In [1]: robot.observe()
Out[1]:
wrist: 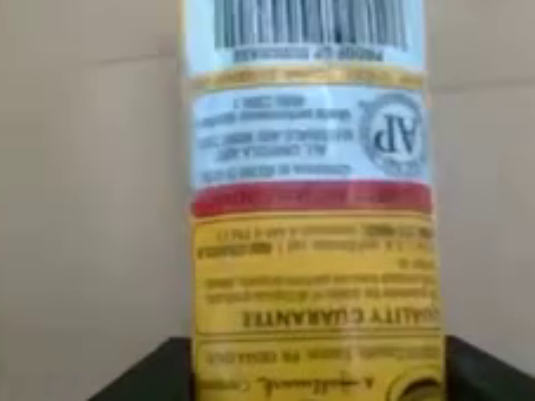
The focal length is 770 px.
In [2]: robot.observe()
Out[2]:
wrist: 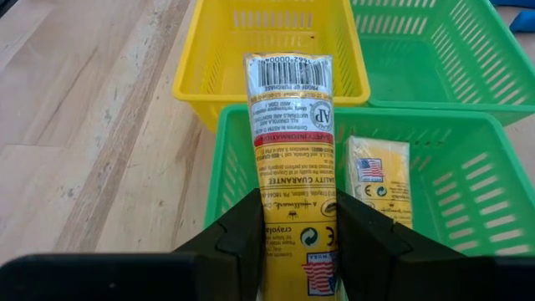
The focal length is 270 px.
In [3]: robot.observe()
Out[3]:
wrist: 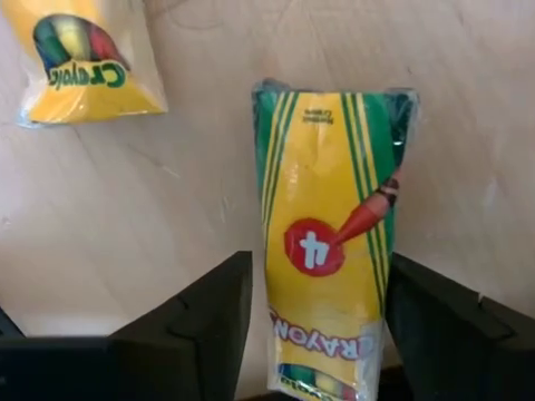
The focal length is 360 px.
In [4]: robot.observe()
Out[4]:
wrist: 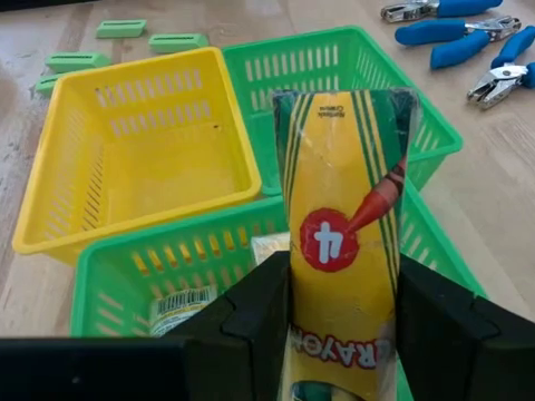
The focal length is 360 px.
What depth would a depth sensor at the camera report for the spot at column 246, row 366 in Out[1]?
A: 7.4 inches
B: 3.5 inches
B: 3.5 inches
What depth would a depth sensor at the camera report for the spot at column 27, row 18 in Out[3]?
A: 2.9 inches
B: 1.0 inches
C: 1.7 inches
A: 2.9 inches
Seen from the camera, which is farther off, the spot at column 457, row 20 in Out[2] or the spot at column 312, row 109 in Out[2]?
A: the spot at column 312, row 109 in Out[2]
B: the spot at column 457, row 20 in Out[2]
B: the spot at column 457, row 20 in Out[2]
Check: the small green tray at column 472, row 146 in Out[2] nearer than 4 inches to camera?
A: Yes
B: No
B: No
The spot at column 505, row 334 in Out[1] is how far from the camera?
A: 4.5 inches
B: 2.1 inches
A: 4.5 inches
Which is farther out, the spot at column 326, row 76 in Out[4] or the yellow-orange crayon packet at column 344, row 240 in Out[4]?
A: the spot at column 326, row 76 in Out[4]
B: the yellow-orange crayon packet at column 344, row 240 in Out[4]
A: the spot at column 326, row 76 in Out[4]
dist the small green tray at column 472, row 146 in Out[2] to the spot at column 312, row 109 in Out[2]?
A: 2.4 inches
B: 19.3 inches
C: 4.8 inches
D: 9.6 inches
C: 4.8 inches
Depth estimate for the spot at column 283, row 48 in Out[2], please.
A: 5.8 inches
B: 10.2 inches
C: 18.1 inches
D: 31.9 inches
B: 10.2 inches
